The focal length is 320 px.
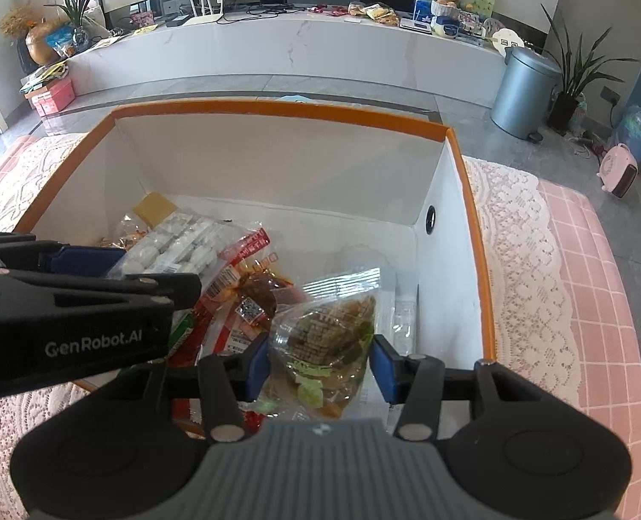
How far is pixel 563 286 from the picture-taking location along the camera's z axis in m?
0.264

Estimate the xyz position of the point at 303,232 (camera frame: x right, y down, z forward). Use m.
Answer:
(-0.015, -0.024, 0.283)

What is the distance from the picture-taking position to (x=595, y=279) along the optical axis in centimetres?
27.1

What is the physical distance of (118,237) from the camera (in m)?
0.198

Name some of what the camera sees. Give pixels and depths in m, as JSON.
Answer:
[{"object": "red-labelled packet", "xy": [238, 256], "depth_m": 0.204}]

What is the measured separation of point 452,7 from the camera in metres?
1.019

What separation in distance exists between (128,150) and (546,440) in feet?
1.121

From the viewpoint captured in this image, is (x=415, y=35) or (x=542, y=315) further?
(x=415, y=35)

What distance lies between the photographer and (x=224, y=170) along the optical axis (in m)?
0.266

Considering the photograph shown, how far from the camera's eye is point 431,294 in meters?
0.215

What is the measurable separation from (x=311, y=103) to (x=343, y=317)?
15.8 centimetres

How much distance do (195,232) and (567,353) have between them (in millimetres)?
326

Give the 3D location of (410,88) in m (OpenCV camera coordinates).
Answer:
(0.421, -0.813, 1.320)

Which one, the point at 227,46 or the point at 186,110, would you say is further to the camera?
the point at 227,46

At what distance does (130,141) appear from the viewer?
24.5 centimetres

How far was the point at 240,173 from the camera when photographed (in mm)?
267

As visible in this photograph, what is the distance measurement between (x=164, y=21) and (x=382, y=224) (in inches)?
73.10

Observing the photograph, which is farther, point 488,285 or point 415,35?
point 415,35
